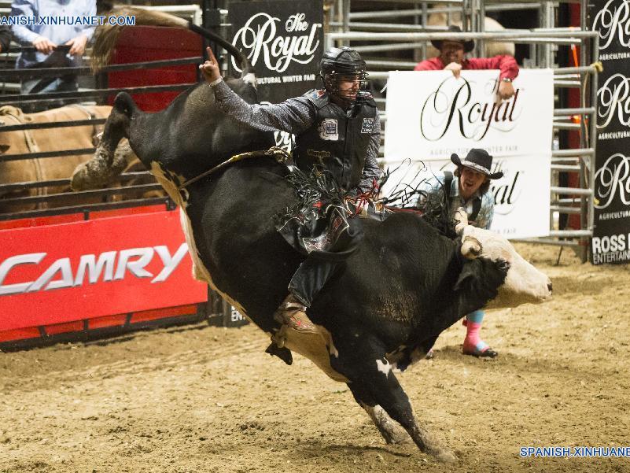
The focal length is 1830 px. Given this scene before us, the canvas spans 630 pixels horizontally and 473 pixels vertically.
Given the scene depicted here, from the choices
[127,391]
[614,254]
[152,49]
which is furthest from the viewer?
[614,254]

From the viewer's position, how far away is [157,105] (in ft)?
44.9

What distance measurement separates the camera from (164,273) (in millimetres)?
13601

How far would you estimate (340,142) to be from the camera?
8749mm

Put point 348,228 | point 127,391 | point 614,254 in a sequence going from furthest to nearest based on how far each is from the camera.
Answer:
point 614,254 > point 127,391 > point 348,228

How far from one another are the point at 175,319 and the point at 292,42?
2.28 m

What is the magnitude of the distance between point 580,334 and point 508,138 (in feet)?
8.32

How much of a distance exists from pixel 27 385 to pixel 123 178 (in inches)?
88.1

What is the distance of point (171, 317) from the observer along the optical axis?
13.9m

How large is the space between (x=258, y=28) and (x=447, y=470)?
5669 mm

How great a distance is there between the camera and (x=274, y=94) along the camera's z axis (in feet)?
44.0

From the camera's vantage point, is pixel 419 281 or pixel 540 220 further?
pixel 540 220

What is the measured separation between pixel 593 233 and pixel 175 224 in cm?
529

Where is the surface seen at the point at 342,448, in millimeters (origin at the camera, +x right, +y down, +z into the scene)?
(136, 1048, 9023)

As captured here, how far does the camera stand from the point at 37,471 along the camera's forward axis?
8.51 metres

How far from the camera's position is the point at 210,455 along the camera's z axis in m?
8.86

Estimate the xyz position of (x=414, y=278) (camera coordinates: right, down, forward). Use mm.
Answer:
(461, 193, 8442)

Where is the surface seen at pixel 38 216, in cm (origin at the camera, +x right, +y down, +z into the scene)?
(-191, -14, 1266)

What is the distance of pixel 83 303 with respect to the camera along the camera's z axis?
1294 centimetres

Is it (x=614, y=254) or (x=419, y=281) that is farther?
(x=614, y=254)

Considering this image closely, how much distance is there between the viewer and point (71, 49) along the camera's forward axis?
13.1 metres

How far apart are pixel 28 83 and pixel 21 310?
1673 millimetres

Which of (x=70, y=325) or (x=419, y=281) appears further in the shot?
(x=70, y=325)
